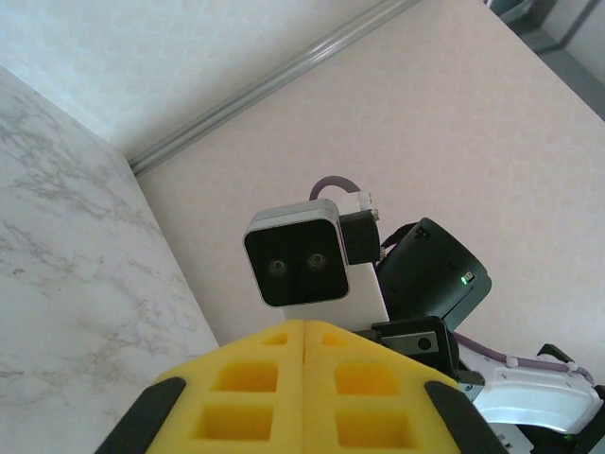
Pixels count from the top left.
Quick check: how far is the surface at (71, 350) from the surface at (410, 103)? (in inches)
About 31.6 inches.
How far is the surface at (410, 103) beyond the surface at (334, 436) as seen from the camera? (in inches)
About 31.7 inches.
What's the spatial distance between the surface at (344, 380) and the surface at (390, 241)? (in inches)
About 8.1 inches.
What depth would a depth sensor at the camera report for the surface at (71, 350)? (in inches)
About 14.1 inches.
